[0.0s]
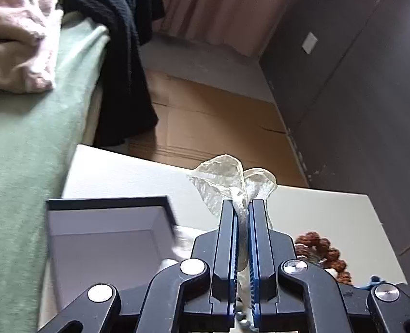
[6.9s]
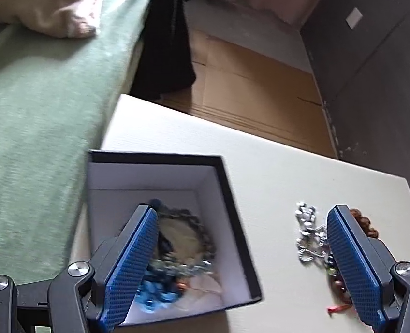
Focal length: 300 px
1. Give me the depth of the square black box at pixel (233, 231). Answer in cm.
20.2cm
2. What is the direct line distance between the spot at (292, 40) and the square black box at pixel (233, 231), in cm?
149.2cm
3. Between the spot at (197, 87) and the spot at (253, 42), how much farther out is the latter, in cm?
30.3cm
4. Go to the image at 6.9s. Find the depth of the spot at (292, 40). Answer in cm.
143.7cm
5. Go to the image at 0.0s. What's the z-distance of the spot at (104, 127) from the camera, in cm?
78.9cm
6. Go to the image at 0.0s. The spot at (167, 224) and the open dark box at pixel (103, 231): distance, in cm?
6.1cm
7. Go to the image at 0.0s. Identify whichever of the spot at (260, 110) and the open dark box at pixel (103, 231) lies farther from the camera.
The spot at (260, 110)
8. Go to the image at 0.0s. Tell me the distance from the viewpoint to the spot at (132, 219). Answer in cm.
24.7cm
